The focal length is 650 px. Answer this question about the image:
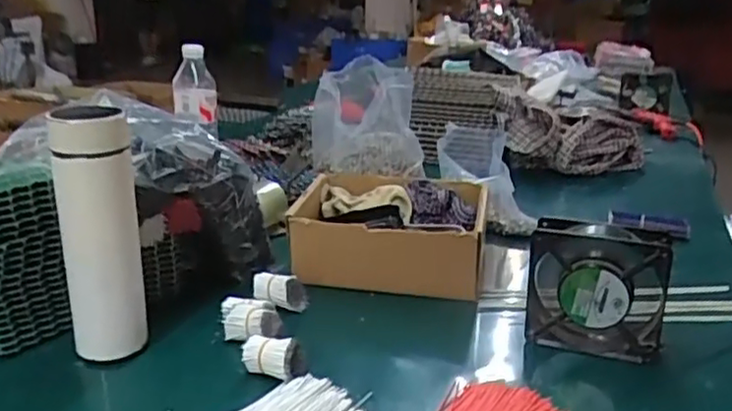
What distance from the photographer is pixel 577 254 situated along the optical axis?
23.06 inches

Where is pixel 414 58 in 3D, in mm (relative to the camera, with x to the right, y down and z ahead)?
(134, -404, 1788)

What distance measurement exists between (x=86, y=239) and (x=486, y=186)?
47.8cm

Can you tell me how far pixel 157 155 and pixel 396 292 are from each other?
0.963ft

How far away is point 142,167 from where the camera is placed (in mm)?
621

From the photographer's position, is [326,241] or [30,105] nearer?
[326,241]

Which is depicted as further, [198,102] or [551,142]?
[551,142]

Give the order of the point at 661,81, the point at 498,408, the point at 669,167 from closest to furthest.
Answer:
the point at 498,408, the point at 669,167, the point at 661,81

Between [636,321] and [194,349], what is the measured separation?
1.469 ft

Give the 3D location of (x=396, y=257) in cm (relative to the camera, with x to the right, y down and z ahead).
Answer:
(3.3, 5.6, 70.1)

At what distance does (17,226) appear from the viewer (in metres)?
0.58

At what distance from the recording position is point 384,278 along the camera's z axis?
2.366ft

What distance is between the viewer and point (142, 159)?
61.6cm

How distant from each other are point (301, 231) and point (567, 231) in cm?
27.7

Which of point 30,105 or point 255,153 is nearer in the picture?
point 255,153

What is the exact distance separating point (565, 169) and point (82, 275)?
882 millimetres

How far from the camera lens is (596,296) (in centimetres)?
59.0

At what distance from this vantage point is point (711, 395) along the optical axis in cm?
53.2

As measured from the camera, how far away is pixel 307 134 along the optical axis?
1288 millimetres

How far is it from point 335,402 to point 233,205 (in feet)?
0.87

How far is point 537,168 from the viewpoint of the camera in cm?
118.1

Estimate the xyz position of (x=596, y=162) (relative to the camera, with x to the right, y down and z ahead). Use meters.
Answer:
(0.429, -0.080, 1.208)

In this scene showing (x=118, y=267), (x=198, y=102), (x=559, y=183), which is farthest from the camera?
(x=559, y=183)
